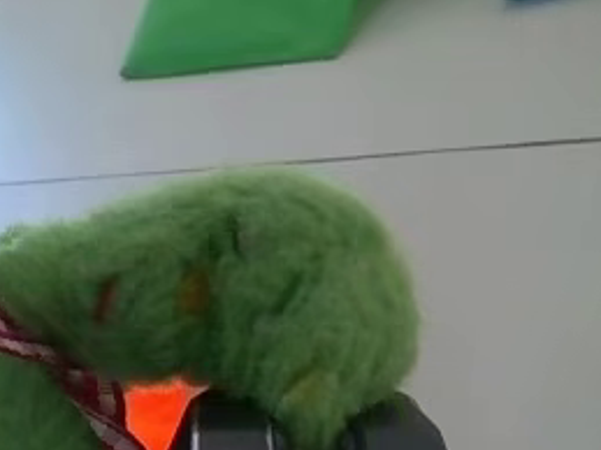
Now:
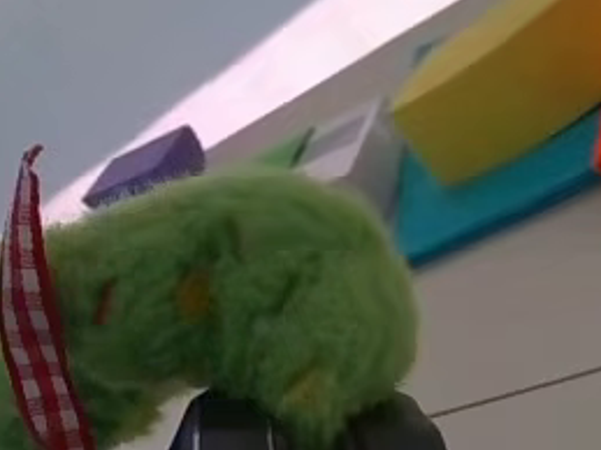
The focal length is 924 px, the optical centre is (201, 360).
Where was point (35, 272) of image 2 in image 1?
moved
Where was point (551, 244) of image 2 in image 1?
out of view
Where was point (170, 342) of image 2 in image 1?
moved
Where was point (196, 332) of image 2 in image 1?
moved
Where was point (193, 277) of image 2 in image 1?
moved
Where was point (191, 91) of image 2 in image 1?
out of view
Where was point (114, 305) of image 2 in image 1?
moved
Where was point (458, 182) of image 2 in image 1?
out of view
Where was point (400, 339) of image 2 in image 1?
on the gripper
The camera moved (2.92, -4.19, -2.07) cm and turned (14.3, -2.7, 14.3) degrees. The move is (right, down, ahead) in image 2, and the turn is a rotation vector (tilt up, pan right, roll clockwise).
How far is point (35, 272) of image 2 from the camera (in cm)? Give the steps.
Match in image 1: it moved, so can't triangulate
Depth by eye ≈ 9.0 cm
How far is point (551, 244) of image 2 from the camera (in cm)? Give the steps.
Match in image 1: out of view, so can't triangulate
Depth by eye ≈ 35.4 cm
